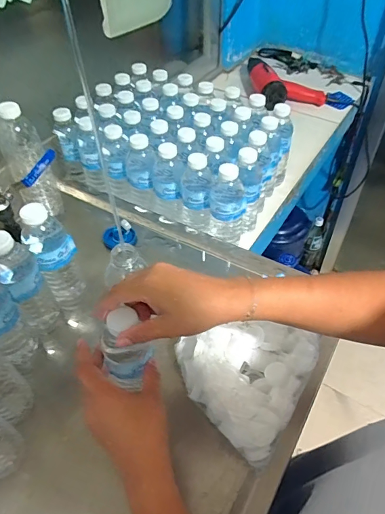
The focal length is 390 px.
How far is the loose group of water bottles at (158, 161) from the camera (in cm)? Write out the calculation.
Opposite edges: (53, 117), (285, 178)
Real size ≈ 47.8 cm
Apparent size = √((285 − 53)² + (178 − 117)²) = 240 px
Distance = focal length × real size / apparent size = 390 × 47.8 / 240 = 77.7 cm
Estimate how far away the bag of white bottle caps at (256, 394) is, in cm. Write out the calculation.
Opposite edges: (175, 355), (319, 355)
Real size ≈ 18.8 cm
Apparent size = 319 − 175 = 144 px
Distance = focal length × real size / apparent size = 390 × 18.8 / 144 = 50.9 cm
